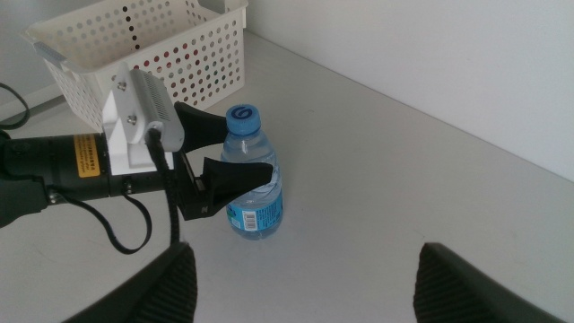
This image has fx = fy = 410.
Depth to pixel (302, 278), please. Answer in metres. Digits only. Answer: 0.434
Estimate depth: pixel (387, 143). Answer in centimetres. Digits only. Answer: 58.9
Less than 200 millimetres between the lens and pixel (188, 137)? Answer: No
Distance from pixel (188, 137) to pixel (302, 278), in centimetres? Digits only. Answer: 19.0
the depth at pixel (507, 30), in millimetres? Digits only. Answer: 488
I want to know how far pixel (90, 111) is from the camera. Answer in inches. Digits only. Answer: 22.5
